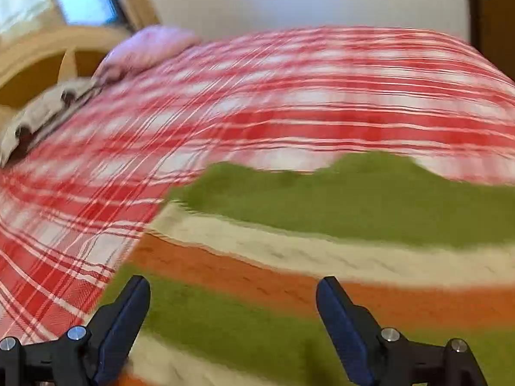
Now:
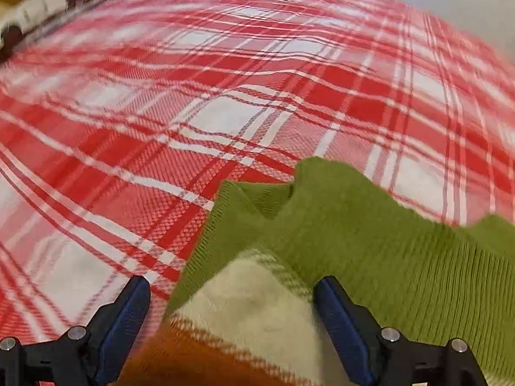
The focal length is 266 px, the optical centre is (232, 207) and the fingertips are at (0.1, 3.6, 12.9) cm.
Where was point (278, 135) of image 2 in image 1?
[203, 163]
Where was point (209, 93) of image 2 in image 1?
[171, 151]
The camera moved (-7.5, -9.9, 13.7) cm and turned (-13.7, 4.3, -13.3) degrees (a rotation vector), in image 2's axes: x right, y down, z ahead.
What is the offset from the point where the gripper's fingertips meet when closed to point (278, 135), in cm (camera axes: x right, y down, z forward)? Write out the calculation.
In image 1: (203, 163)
Lens distortion: small
Without the rotation = (203, 163) rotated by (13.7, -4.3, 13.3) degrees = (199, 85)
Shift in x = 199 − 278 = -79 px
Pixels from centre = 199 − 232 = -33 px
Depth = (focal length × move right − pixels from centre × move ahead) / shift = (266 × (-7.5) − (-33) × 13.7) / (-79) = (-1995 − (-452.1)) / (-79) = -1542.9 / (-79) = 19.5 cm
Right of the camera ≈ 3.6 cm
Down from the camera ≈ -5.5 cm
Offset = (right, down, depth) − fingertips = (3.6, -5.5, 19.5) − (0.1, 3.6, 12.9) = (3.5, -9.1, 6.6) cm
Between the fingers? no
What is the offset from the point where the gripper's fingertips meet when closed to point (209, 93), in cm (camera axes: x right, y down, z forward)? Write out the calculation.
In image 1: (171, 151)
Lens distortion: too large to triangulate
Depth by eye ≈ 23.7 cm
Right of the camera ≈ -2.2 cm
Down from the camera ≈ -11.0 cm
Offset = (right, down, depth) − fingertips = (-2.2, -11.0, 23.7) − (0.1, 3.6, 12.9) = (-2.3, -14.6, 10.8) cm
Between the fingers? no
